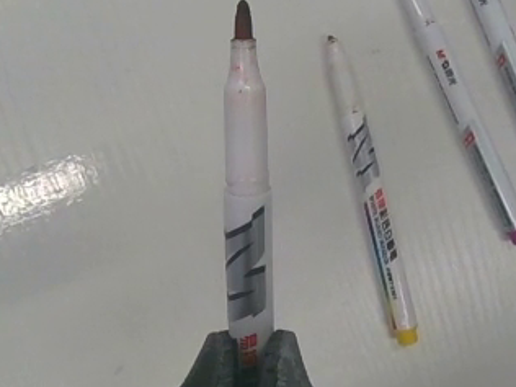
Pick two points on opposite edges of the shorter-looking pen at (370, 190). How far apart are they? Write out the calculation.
Actual size ≈ 12.9 cm
Edges: (332, 35), (409, 344)
Size in the image = √((409 - 332)² + (344 - 35)²) = 318 px
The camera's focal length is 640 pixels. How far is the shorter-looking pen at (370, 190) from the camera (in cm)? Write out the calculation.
Distance = focal length · actual size / size in the image = 640 · 12.9 / 318 = 26.0 cm
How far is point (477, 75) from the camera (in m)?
0.262
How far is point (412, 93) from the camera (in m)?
0.259
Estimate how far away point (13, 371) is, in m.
0.250
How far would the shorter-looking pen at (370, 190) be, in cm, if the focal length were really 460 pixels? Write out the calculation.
Distance = focal length · actual size / size in the image = 460 · 12.9 / 318 = 18.7 cm
